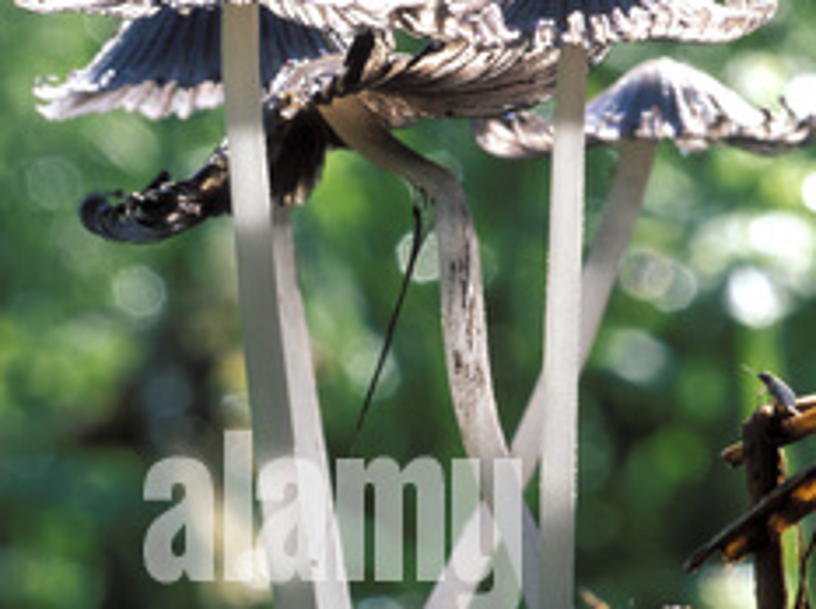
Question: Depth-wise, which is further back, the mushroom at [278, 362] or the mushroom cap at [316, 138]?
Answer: The mushroom cap

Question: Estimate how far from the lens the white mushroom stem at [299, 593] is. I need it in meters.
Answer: 0.210 m

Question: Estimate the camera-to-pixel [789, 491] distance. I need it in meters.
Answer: 0.200 m

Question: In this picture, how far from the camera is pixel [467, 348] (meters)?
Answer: 0.224 m

